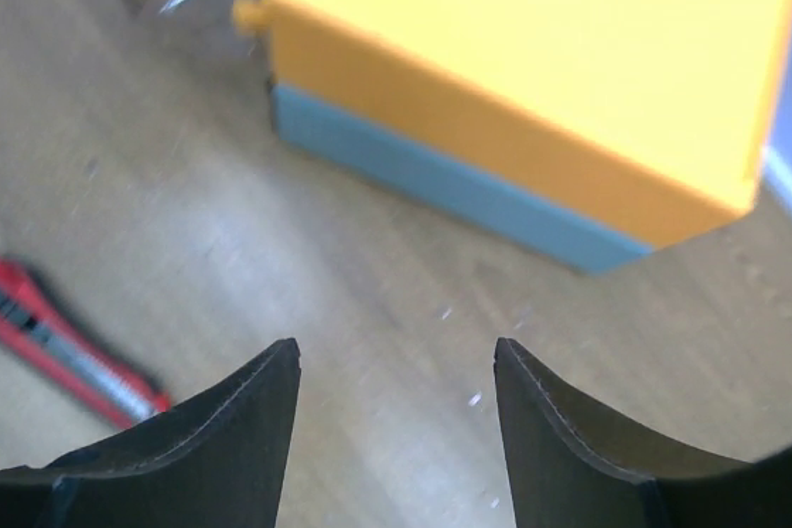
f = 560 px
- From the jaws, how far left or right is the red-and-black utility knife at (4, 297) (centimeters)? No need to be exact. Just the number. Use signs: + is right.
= -22
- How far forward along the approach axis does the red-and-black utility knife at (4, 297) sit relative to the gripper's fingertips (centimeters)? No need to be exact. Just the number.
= 11
